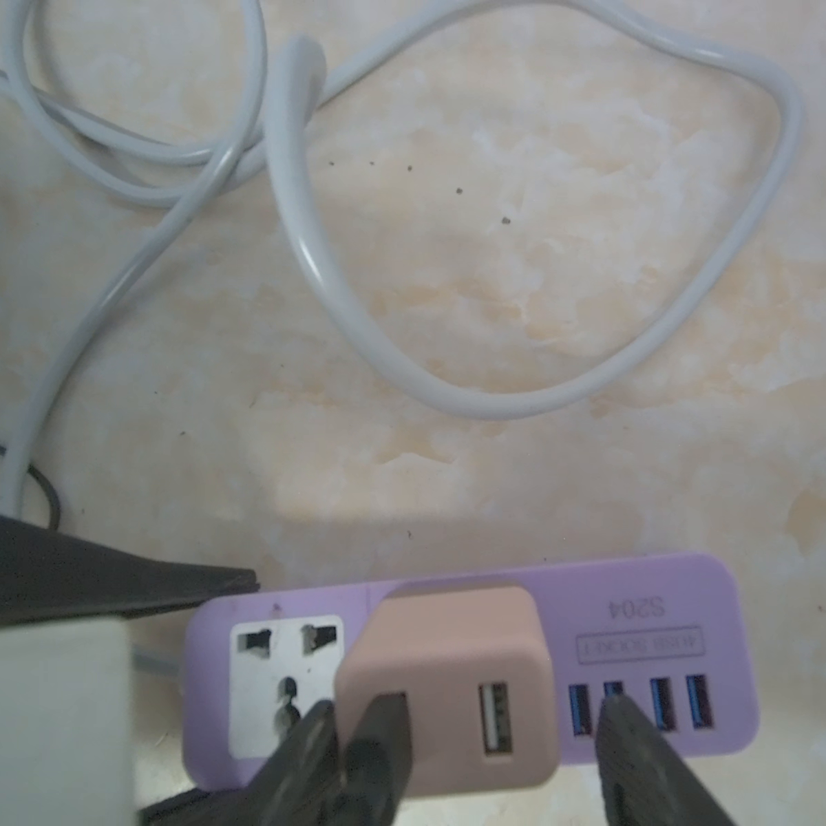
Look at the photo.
Q: From the camera's view, the space between the pink plug and the strip lies on which side of the pink plug, right or left?
A: Right.
Q: Is the left half of the image free of the strip?
A: Yes.
